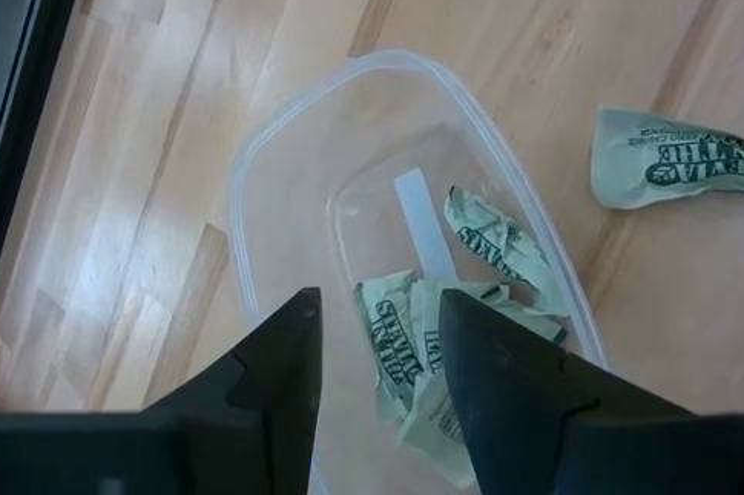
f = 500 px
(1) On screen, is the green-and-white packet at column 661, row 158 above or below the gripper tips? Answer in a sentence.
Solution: In the photo, the green-and-white packet at column 661, row 158 is above the gripper tips.
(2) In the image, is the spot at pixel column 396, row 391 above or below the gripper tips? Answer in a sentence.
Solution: In the image, the spot at pixel column 396, row 391 is below the gripper tips.
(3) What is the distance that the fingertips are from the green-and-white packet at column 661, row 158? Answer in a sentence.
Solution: It's 3.7 inches.
